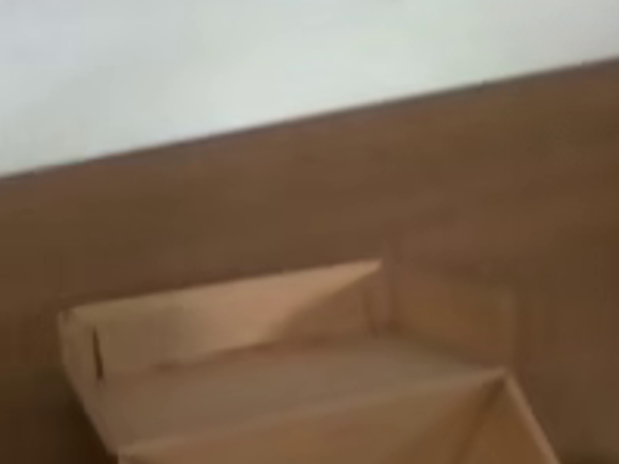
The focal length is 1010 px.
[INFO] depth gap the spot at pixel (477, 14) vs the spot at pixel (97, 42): 4.8 in
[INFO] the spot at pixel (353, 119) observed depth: 29.0 in
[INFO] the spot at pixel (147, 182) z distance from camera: 26.1 in
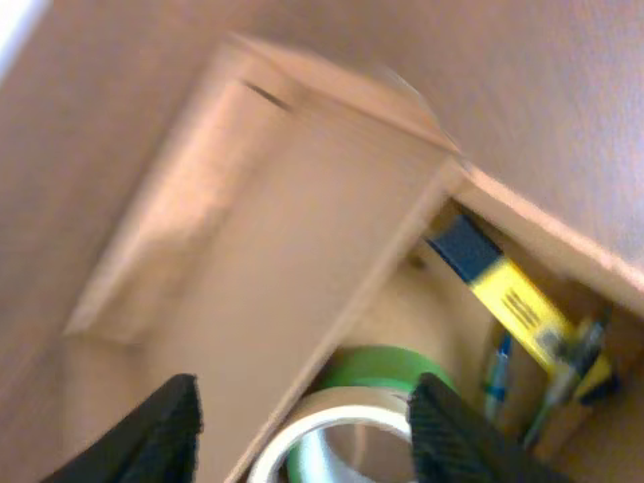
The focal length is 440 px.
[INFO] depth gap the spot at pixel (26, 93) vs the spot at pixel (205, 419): 4.0 in
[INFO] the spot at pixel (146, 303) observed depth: 11.2 in
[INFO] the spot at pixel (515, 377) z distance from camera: 9.5 in
